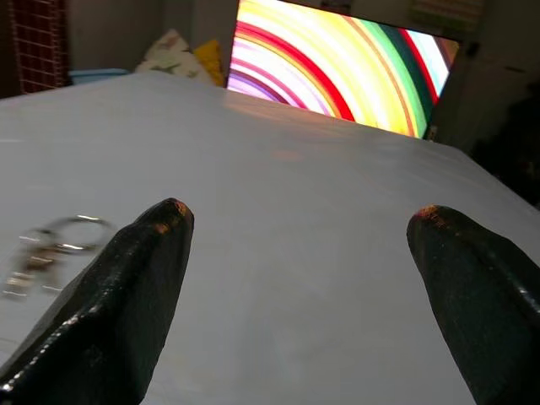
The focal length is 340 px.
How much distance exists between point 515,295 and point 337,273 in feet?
0.636

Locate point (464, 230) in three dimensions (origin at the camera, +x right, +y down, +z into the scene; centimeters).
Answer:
(4.6, 0.8, 8.0)

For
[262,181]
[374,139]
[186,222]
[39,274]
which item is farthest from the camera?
[374,139]

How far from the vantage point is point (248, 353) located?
179 millimetres

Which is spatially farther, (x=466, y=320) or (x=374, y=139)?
(x=374, y=139)

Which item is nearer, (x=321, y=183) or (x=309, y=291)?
(x=309, y=291)

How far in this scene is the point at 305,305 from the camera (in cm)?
21.9

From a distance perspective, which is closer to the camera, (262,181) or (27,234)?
(27,234)

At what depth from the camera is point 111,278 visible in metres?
0.062

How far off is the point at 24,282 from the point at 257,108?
0.664 meters

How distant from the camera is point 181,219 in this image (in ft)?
0.300

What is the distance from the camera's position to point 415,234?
10.0 centimetres

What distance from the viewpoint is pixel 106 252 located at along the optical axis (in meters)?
0.068

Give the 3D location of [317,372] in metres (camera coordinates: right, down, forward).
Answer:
(0.025, 0.089, 0.175)

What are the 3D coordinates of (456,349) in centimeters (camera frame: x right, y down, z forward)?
(4.4, 3.5, 7.9)

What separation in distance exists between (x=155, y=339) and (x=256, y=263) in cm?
17.4

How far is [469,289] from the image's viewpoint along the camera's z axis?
74 millimetres

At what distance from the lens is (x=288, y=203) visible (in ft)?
1.114

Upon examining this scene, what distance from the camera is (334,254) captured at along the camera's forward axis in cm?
27.4

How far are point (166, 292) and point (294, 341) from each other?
0.132 meters

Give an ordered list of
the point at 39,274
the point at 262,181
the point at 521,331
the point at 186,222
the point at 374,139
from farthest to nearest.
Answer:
the point at 374,139 > the point at 262,181 > the point at 39,274 > the point at 186,222 > the point at 521,331

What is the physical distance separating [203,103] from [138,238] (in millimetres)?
719

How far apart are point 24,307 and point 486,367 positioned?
211mm
